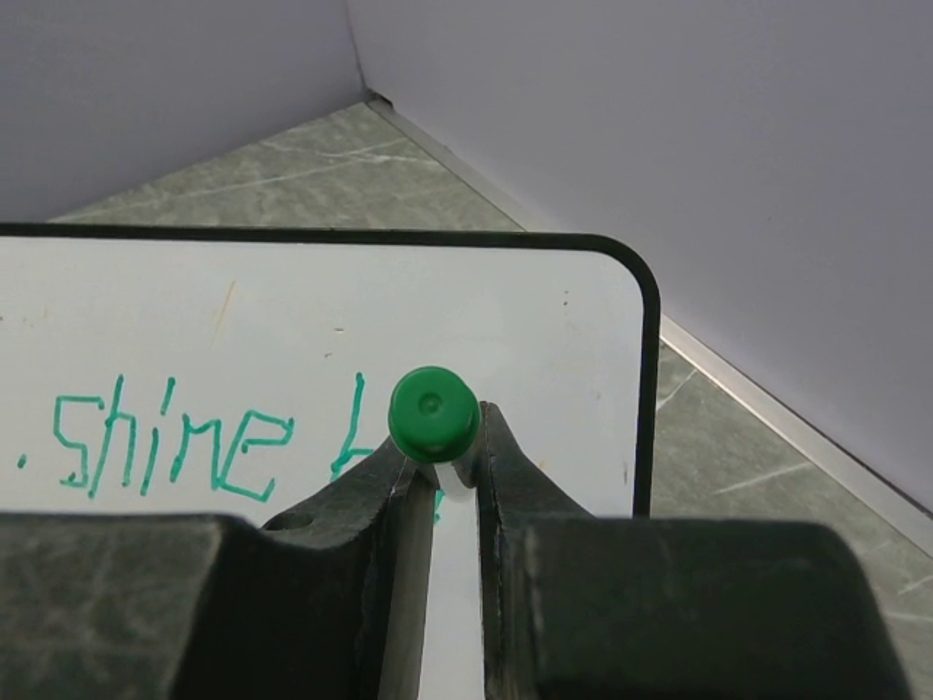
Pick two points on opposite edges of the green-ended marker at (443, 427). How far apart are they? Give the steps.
True size ≈ 1.4 cm
Endpoints: (413, 458), (475, 396)
Apparent size = √((475 - 413)² + (458 - 396)²) = 88 px
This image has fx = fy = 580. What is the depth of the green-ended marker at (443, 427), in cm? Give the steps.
Depth = focal length · true size / apparent size = 580 · 1.4 / 88 = 9.2 cm
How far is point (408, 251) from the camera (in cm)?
21.5
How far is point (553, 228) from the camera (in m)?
0.534
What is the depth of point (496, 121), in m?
0.535
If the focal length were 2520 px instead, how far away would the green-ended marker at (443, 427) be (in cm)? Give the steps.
Depth = focal length · true size / apparent size = 2520 · 1.4 / 88 = 40.1 cm
